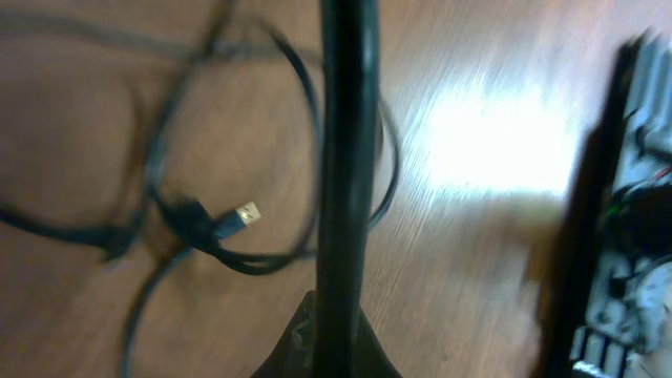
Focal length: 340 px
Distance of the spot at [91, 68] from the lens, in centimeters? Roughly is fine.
24cm
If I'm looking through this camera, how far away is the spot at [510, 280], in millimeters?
287mm
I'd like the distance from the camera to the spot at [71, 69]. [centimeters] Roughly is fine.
23cm
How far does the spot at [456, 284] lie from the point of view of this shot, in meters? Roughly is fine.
0.28m
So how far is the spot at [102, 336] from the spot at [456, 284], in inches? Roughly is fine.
10in
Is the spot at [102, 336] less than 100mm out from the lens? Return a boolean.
false
